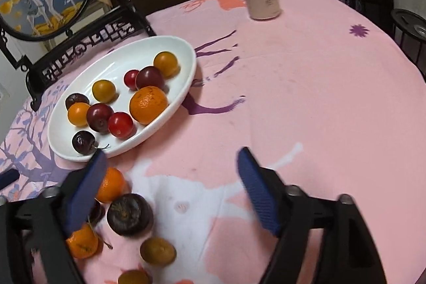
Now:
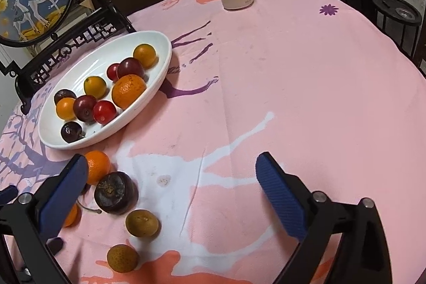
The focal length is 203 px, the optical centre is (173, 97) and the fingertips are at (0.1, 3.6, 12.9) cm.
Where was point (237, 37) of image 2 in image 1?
[264, 52]
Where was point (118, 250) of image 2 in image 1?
[130, 275]
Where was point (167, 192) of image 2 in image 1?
[185, 219]
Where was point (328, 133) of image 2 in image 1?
[354, 169]
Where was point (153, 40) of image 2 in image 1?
[175, 48]
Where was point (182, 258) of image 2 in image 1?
out of view
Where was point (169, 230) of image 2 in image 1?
[184, 259]
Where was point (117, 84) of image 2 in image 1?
[136, 95]
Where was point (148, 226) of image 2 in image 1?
[164, 256]
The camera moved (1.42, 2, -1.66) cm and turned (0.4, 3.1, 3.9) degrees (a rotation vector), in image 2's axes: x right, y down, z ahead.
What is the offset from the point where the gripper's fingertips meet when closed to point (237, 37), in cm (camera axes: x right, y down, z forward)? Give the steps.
Match in image 1: (264, 52)
Lens distortion: too large to triangulate
Depth ≈ 28.2 cm
Right of the camera ≈ 9.5 cm
Down from the camera ≈ -9.0 cm
From the fingertips = (right, down, depth) - fingertips = (9.5, -9.0, 28.2) - (0.1, 3.6, 12.9) = (9.4, -12.6, 15.3) cm
Between the fingers? no
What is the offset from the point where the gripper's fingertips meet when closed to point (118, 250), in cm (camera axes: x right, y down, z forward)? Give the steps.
Match in image 1: (130, 275)
Lens distortion: too large to triangulate
Depth ≈ 12.0 cm
Right of the camera ≈ -4.3 cm
Down from the camera ≈ 11.9 cm
From the fingertips = (right, down, depth) - fingertips = (-4.3, 11.9, 12.0) - (0.1, 3.6, 12.9) = (-4.4, 8.3, -0.9) cm
Between the fingers? no
